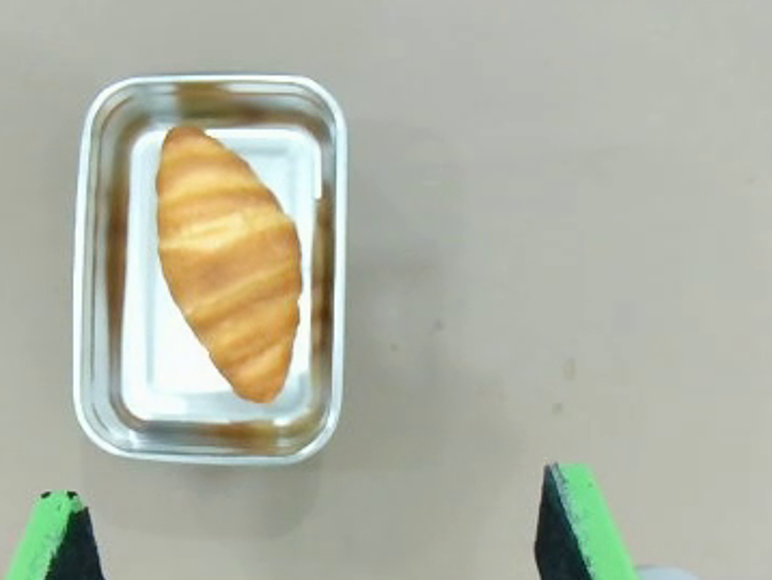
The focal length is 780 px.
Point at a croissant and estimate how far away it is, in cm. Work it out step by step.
Position in the image: (227, 240)
Opposite edges: (226, 148), (234, 389)
Apparent size = sqrt((234 - 226)^2 + (389 - 148)^2) = 241 px
Actual size: about 12.2 cm
Distance = focal length * actual size / apparent size = 780 * 12.2 / 241 = 39.5 cm
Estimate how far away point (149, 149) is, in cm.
40.1
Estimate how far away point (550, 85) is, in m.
0.417
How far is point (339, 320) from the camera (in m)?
0.367
